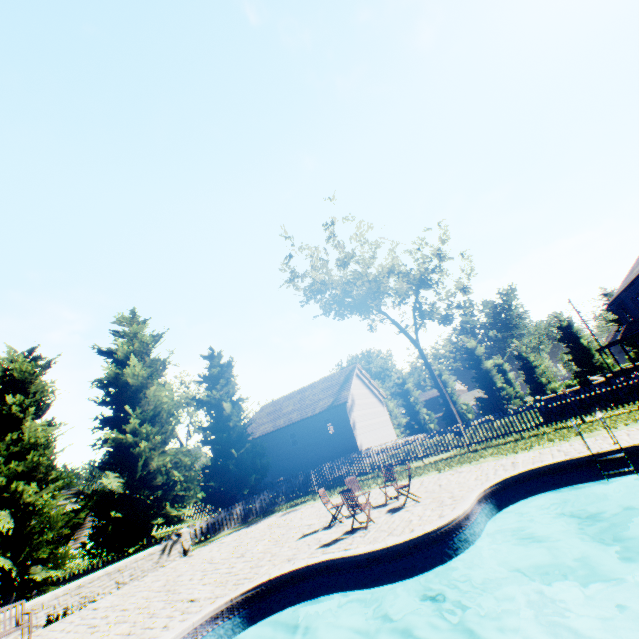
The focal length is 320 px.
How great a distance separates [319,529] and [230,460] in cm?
1294

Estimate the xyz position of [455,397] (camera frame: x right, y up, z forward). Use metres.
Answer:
(18.89, -10.86, 44.28)

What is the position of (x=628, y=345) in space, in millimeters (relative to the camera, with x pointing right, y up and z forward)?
(34849, -2984, 36031)

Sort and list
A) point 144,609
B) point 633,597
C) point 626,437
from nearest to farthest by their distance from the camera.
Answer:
point 633,597 < point 144,609 < point 626,437

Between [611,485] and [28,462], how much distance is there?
1968 cm

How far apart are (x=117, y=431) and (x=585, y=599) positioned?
65.7 ft

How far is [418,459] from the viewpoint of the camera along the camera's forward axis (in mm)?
18516

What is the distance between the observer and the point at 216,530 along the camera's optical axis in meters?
18.6

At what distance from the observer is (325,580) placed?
753 centimetres

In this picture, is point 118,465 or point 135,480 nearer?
point 135,480

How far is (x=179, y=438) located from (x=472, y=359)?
131 ft

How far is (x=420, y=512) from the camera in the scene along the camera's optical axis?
29.3 ft

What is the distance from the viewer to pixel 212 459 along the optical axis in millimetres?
21438

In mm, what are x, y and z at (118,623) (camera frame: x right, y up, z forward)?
(-5037, -7613, 8000)

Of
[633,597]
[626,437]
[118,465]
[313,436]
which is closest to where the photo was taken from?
[633,597]

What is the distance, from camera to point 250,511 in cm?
1881

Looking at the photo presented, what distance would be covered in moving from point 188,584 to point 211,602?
278 cm

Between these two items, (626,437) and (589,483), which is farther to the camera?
(626,437)

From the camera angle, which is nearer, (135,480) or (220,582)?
(220,582)

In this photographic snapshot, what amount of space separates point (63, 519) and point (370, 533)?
41.7ft

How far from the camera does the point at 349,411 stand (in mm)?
32969

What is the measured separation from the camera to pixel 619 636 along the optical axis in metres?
6.18

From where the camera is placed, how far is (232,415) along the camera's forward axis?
22.7 meters
